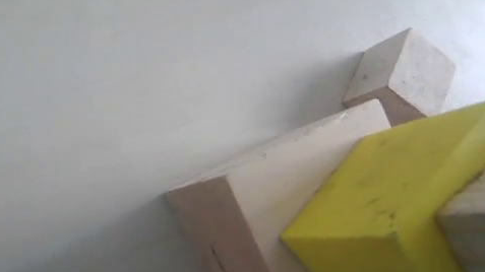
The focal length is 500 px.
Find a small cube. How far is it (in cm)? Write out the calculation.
Position in the image: (401, 72)
Edge pixels: (361, 60), (446, 97)
Span in the image = √((446 - 361)² + (97 - 60)²) = 93 px
True span ≈ 5.3 cm
Distance = focal length × true span / span in the image = 500 × 5.3 / 93 = 28.5 cm
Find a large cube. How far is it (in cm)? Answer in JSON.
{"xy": [254, 225], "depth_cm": 18.3}
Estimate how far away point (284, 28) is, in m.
0.29
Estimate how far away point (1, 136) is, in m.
0.22
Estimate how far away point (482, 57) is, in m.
0.35
